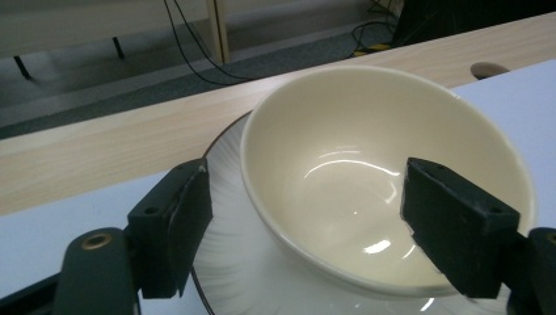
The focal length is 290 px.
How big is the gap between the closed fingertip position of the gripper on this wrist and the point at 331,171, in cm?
8.5

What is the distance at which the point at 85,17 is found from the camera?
3.274ft

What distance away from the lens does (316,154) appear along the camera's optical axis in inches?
7.40

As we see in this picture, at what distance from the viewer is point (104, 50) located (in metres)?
1.486

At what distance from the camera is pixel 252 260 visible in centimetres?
15.8

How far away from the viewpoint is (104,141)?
250 millimetres

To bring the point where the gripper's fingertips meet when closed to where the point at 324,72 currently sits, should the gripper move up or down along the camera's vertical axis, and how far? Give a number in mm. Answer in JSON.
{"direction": "up", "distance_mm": 54}

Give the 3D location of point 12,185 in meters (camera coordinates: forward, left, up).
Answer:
(0.220, 0.207, -0.022)

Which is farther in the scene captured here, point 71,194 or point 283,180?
point 71,194

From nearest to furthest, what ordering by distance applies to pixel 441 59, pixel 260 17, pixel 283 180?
pixel 283 180, pixel 441 59, pixel 260 17

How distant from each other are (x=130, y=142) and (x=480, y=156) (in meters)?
0.255

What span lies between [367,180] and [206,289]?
4.72 inches

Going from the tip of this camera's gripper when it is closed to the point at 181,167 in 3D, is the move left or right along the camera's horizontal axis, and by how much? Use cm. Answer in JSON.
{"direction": "left", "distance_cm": 4.1}

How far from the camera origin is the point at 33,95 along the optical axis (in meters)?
1.285

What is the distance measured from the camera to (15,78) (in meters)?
1.348

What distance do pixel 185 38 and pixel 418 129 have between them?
5.098ft

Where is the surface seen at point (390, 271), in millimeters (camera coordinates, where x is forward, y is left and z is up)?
(157, -62, -63)

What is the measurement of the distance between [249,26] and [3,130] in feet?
4.069

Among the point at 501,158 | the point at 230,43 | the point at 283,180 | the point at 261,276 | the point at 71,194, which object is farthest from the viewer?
the point at 230,43

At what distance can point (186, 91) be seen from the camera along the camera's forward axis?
131.7 centimetres

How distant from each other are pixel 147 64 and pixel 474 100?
1.491 meters

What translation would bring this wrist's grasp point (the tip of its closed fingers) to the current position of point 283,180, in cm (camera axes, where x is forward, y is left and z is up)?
(6.3, 0.6, -0.7)

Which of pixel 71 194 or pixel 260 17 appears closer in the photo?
pixel 71 194

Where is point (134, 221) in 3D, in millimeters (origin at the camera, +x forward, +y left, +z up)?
(66, 33, -15)

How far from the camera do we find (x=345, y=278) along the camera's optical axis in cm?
9.2

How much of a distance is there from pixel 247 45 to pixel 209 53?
22.1 cm

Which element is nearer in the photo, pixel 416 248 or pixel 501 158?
pixel 501 158
